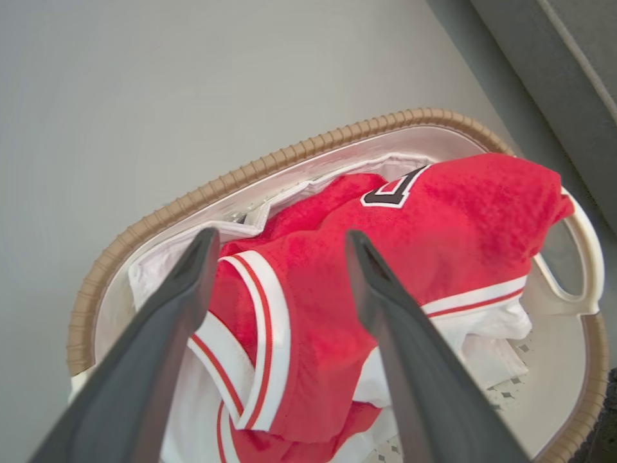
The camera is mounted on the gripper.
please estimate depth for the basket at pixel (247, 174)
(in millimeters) Maybe 171mm.
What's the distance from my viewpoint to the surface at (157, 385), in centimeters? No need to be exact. Approximately 6cm.
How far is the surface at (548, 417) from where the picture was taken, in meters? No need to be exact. About 0.22m.
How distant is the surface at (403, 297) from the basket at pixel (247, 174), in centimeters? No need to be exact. About 12cm, straight-line.
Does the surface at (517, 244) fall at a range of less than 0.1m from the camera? No.
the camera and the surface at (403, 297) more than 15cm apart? No.
